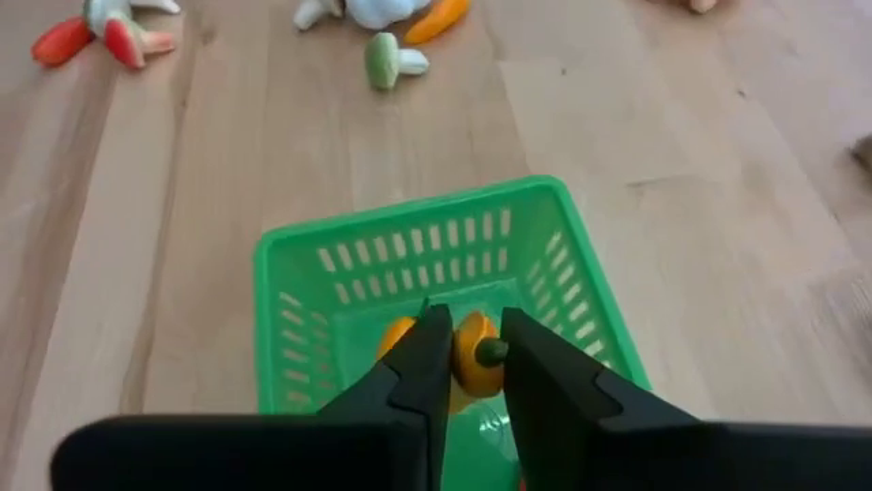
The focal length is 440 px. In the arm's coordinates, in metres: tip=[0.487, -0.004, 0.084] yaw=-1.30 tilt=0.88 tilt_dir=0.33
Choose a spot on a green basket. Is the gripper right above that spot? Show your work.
Green basket: at (485, 250)
Going straight down, the gripper lands at: (482, 323)
Offset right in the image: about 0.004 m
Offset up in the image: about 0.052 m
Image right, in the arm's axes = (cos(yaw), sin(yaw)) = (cos(-1.30), sin(-1.30)) = (0.267, -0.964)
Image up, in the arm's axes = (-sin(yaw), cos(yaw)) = (0.964, 0.267)
Move = offset right * image right + offset up * image up = 0.004 * (0.267, -0.964) + 0.052 * (0.964, 0.267) = (0.051, 0.010) m
Goal = tip + move = (0.487, -0.004) + (0.051, 0.010) = (0.538, 0.006) m
Distance to move = sqrt(0.051^2 + 0.010^2) = 0.052 m
Lined up (within 0.02 m)? 0.052 >= 0.02, so no
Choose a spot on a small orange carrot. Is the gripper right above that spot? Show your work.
Small orange carrot: at (68, 36)
Going straight down, the gripper lands at: (482, 323)
Offset right in the image: about -0.249 m
Offset up in the image: about 0.214 m
Image right, in the arm's axes = (cos(yaw), sin(yaw)) = (cos(-1.30), sin(-1.30)) = (0.267, -0.964)
Image up, in the arm's axes = (-sin(yaw), cos(yaw)) = (0.964, 0.267)
Move = offset right * image right + offset up * image up = -0.249 * (0.267, -0.964) + 0.214 * (0.964, 0.267) = (0.140, 0.297) m
Goal = tip + move = (0.487, -0.004) + (0.140, 0.297) = (0.627, 0.293) m
Distance to move = sqrt(0.140^2 + 0.297^2) = 0.328 m
Lined up (within 0.02 m)? 0.328 >= 0.02, so no
